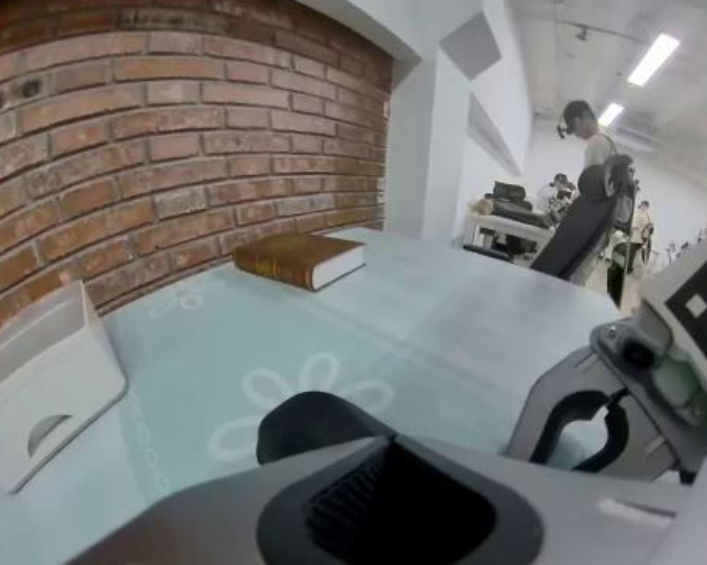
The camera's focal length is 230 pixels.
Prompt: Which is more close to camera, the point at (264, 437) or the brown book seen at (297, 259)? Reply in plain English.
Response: Should be the point at (264, 437).

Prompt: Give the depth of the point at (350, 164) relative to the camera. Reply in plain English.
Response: Roughly 31.8 inches from the viewpoint.

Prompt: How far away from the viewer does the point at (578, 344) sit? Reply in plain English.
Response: It's roughly 9.7 inches from the lens.

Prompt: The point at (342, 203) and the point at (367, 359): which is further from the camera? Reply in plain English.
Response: Looks like the point at (342, 203).

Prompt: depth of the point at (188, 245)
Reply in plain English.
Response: 19.2 inches.

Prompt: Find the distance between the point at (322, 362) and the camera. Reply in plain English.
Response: 9.2 inches from the camera.

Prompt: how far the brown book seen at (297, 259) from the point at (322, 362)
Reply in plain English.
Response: Roughly 8.1 inches.

